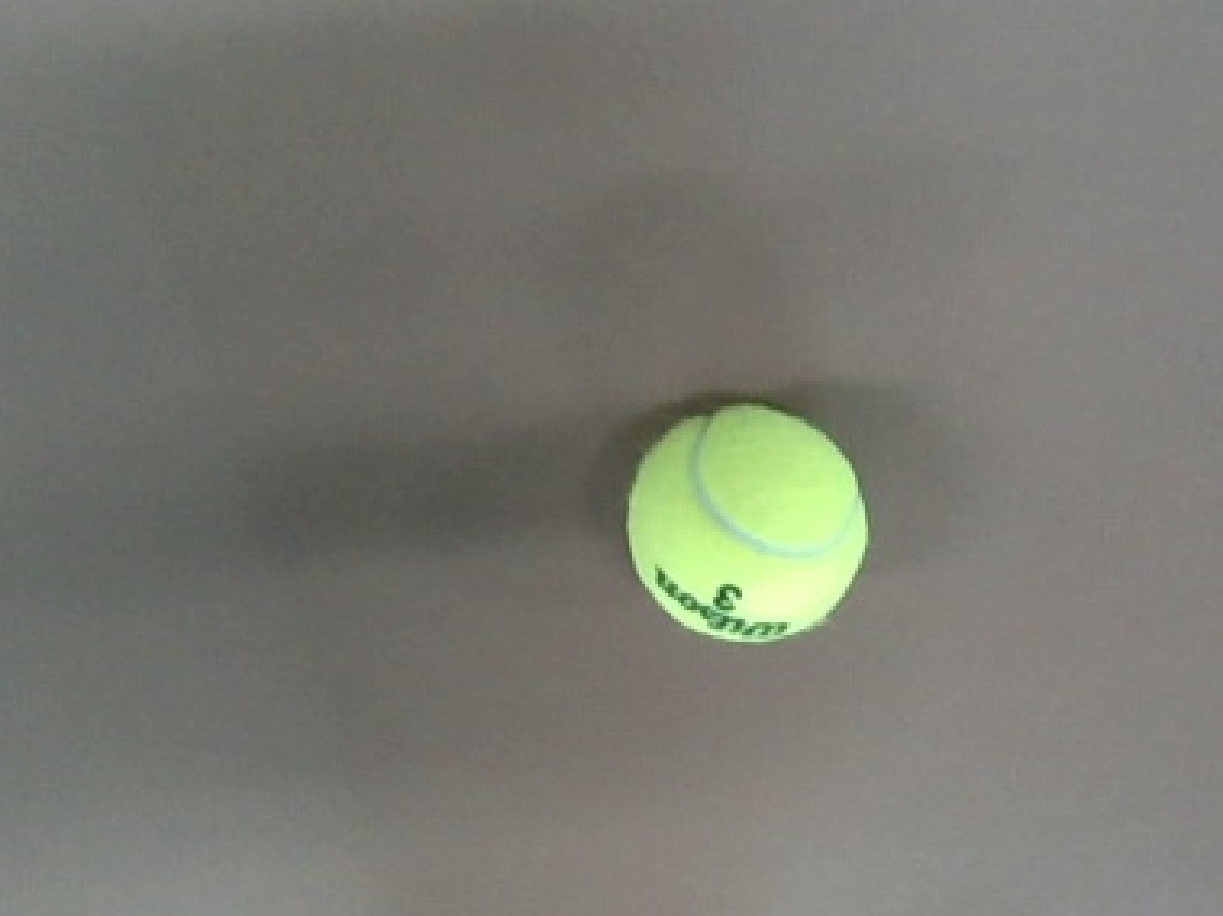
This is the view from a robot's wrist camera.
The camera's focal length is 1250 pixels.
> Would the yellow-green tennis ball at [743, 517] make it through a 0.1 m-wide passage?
yes
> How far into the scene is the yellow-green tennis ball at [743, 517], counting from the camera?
0.316 m from the camera.
